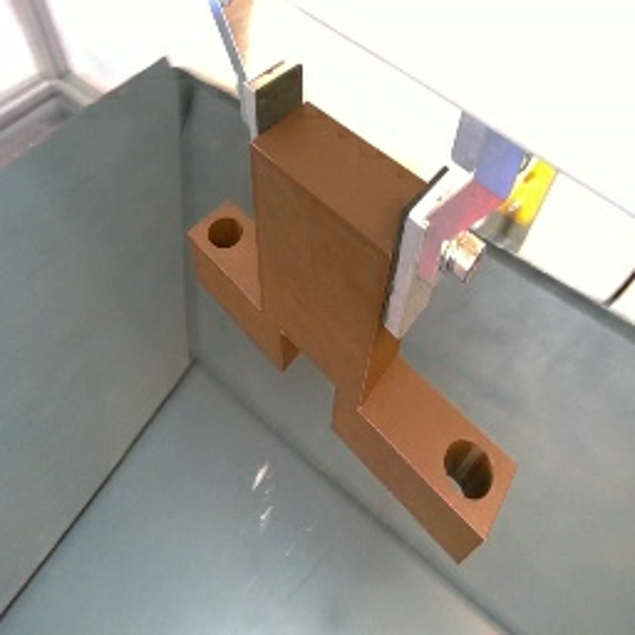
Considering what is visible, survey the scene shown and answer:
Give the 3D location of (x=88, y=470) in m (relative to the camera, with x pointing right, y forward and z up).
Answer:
(-0.204, 0.354, -0.103)

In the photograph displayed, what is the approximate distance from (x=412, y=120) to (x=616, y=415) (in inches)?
10.51

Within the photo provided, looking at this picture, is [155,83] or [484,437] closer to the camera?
[484,437]

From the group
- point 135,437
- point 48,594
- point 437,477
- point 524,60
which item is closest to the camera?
point 524,60

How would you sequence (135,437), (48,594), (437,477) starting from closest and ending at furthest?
(437,477), (48,594), (135,437)

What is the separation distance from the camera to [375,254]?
12.4 cm

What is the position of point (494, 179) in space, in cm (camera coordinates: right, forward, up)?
(4.6, 9.5, 2.6)

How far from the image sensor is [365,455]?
0.634ft

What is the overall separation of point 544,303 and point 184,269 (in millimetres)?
340

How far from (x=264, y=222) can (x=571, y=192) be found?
0.936 ft

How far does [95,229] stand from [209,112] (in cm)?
14.3

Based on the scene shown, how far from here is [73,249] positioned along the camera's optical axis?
13.56 inches

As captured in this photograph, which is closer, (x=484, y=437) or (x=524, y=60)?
(x=524, y=60)

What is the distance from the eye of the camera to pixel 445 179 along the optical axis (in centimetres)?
11.2

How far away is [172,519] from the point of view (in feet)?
1.165

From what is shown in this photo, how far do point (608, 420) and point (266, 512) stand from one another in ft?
0.928

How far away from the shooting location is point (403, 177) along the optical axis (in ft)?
0.454

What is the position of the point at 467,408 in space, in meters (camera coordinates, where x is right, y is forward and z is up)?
(0.131, 0.323, -0.055)

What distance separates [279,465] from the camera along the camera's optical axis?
0.383 metres

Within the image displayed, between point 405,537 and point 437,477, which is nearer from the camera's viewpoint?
point 437,477

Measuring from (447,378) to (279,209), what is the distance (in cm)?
23.1

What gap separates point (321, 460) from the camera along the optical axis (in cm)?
37.8

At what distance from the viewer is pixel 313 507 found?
0.365m
